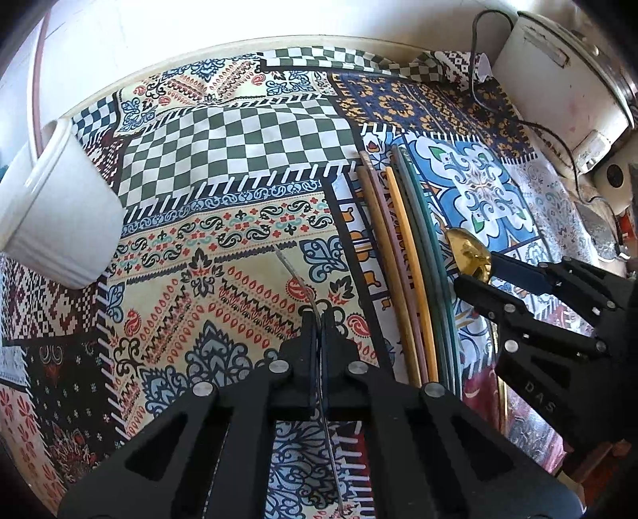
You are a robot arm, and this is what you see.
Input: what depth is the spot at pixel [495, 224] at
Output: 6.7in.
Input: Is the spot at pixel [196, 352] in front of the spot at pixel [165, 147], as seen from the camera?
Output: Yes.
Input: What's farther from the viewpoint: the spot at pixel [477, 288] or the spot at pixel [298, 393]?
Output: The spot at pixel [477, 288].
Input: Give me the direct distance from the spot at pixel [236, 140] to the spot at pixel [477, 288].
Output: 8.0in.
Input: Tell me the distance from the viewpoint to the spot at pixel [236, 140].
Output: 6.8in.
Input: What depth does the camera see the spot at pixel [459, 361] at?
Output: 4.9in.
